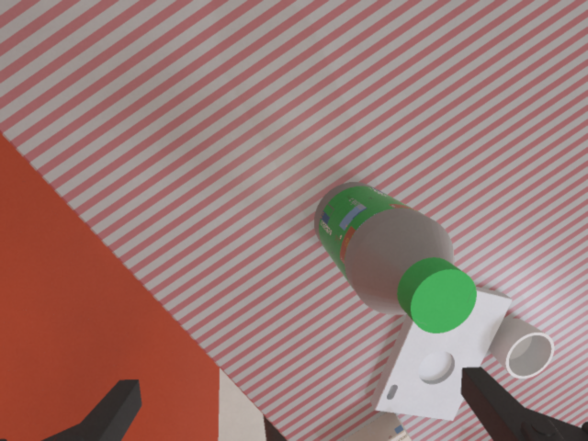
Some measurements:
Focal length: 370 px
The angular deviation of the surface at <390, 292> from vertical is 32 deg.
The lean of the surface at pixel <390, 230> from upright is 31 deg.
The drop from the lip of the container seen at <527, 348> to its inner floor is 2 cm.
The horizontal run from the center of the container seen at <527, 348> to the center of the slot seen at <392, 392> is 12 cm.
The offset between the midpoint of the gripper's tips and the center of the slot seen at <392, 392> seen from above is 18 cm.
